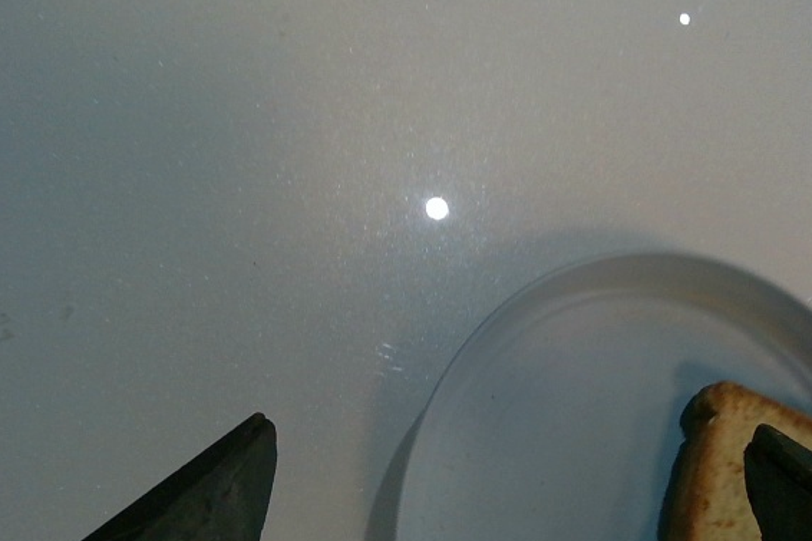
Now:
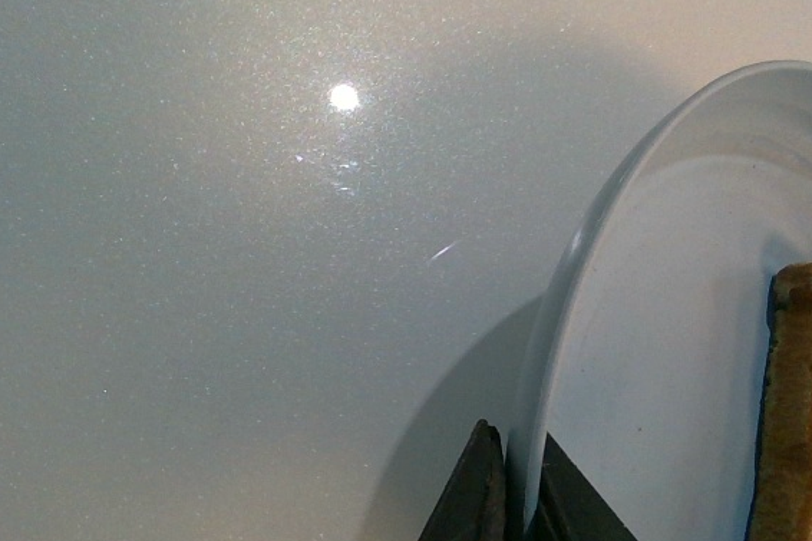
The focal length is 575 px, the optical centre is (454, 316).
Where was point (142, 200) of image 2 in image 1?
[357, 364]
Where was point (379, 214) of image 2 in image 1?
[531, 377]
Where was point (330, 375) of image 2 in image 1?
[489, 510]
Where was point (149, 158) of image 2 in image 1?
[363, 333]
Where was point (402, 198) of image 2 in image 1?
[549, 364]
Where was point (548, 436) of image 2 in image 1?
on the gripper
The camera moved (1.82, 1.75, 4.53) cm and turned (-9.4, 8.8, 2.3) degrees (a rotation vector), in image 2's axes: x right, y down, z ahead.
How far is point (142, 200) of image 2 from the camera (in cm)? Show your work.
Same point in image 1: (357, 364)
Lens distortion: small
Corrected for the turn = (357, 364) rotated by (9.4, -8.8, -2.3) degrees = (263, 275)
Parallax in x = 263 - 142 = 121 px
Pixels from centre = 263 - 454 = -191 px
Depth = (focal length * move right - pixels from centre * move ahead) / parallax = (575 * 1.82 - (-191) * 4.53) / 121 = (1046.5 - (-865.23)) / 121 = 1911.73 / 121 = 15.8 cm
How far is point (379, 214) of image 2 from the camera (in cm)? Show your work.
Same point in image 1: (531, 377)
Lens distortion: small
Corrected for the turn = (531, 377) rotated by (9.4, -8.8, -2.3) degrees = (442, 281)
Parallax in y = 281 - 214 = 67 px
Pixels from centre = 281 - 316 = -35 px
Depth = (focal length * move down - pixels from centre * move ahead) / parallax = (575 * 1.75 - (-35) * 4.53) / 67 = (1006.25 - (-158.55)) / 67 = 1164.8 / 67 = 17.4 cm
